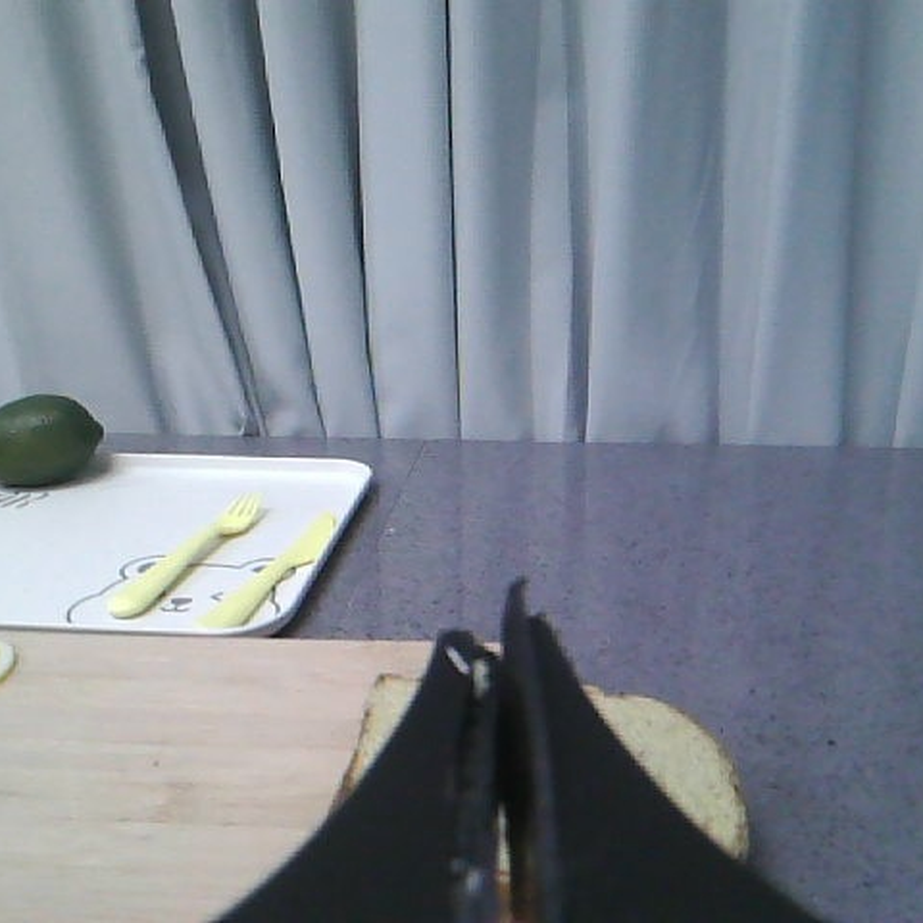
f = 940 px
What would the coordinates of the bread be in the camera's reference frame (x forward, y right, z down), in inches?
Answer: (14.0, 2.8, 4.5)
